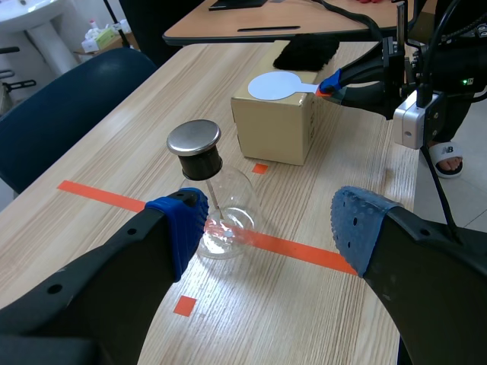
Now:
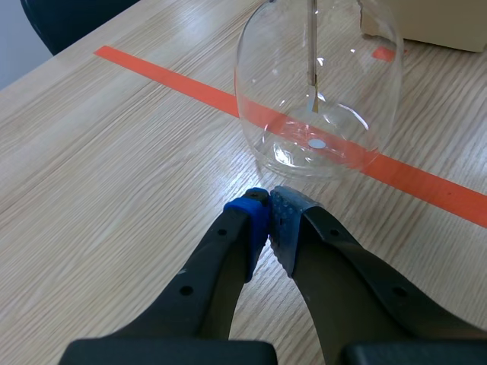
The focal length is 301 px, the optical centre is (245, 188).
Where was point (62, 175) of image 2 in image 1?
hidden
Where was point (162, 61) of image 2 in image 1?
[116, 189]
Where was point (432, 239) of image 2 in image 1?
[289, 274]
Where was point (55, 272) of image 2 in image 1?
hidden
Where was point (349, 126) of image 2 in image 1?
[243, 219]
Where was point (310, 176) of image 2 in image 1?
[227, 255]
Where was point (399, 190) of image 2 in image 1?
[272, 252]
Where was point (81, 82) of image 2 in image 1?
[55, 214]
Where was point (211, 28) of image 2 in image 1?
[146, 159]
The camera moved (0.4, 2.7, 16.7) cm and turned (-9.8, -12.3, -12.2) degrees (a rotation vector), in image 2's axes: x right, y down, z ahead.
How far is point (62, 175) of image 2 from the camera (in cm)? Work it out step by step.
Same point in image 1: hidden, so can't triangulate
Depth ~ 25.4 cm
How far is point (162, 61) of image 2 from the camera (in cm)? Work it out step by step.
Same point in image 1: (116, 189)
Lens distortion: small
With the camera's turn undone = (116, 189) rotated by (9.8, 12.3, 12.2) degrees = (193, 119)
Parallax in y = 119 - 61 = 58 px
Pixels from centre = 119 - 188 = -69 px
Depth = (focal length * move down - pixels from centre * move ahead) / parallax = (301 * 2.7 - (-69) * 16.7) / 58 = (812.7 - (-1152.3)) / 58 = 1965 / 58 = 33.9 cm
